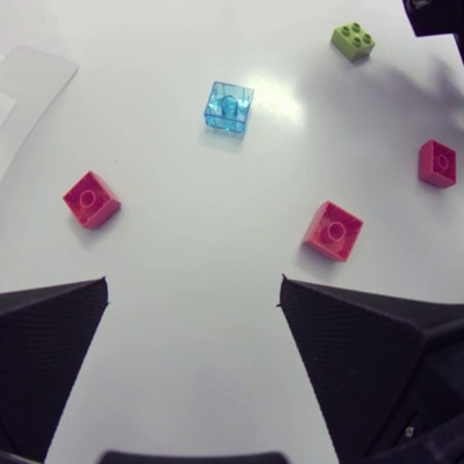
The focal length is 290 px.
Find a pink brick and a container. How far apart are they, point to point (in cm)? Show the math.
Pink brick: at (90, 199), depth ≈ 21.5 cm
Container: at (31, 79), depth ≈ 26.8 cm
Gap in the image plane ≈ 17.2 cm
Depth gap = 26.8 − 21.5 = 5.3 cm
Total distance = √(gap in the image plane² + depth gap²) = √(17.2² + 5.3²) = 18.0 cm
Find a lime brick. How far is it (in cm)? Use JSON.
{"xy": [353, 41], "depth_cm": 20.6}
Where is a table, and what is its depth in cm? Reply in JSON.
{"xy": [179, 168], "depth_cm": 22.6}
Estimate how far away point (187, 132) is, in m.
0.23
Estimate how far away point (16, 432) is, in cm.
4.4
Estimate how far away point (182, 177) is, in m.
0.23
